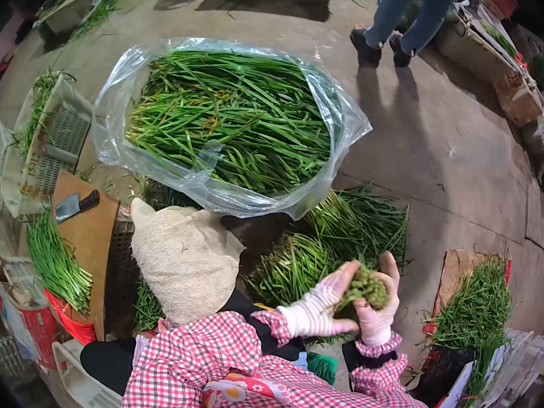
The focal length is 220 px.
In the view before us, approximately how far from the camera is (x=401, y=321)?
2.487 feet

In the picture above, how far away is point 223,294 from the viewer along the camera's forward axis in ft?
1.147

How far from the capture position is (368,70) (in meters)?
0.870

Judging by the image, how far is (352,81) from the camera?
851 mm

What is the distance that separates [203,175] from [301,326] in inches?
12.75

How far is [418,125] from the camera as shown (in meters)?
0.801

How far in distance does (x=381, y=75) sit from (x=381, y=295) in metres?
1.049

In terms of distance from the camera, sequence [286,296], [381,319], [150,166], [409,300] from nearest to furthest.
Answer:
[381,319] < [150,166] < [286,296] < [409,300]

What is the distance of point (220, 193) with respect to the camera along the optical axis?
17.18 inches

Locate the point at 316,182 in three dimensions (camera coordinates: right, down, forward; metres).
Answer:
(0.085, -0.040, 0.409)

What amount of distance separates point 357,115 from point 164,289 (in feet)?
1.510

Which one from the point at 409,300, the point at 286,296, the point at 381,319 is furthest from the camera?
the point at 409,300

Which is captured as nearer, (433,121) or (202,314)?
(202,314)

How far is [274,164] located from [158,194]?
1.879 ft

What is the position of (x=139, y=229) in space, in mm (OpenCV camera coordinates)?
(-226, 46, 320)

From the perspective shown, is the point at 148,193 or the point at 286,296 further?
the point at 148,193

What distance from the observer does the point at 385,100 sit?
82.9 cm

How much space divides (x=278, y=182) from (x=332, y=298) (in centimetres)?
25.4

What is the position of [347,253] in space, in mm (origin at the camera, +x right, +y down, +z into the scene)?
(241, 161, 658)

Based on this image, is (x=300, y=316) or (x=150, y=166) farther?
(x=150, y=166)

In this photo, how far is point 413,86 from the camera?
83.9 cm

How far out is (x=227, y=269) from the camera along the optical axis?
15.67 inches

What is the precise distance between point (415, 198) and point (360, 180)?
10.98 inches
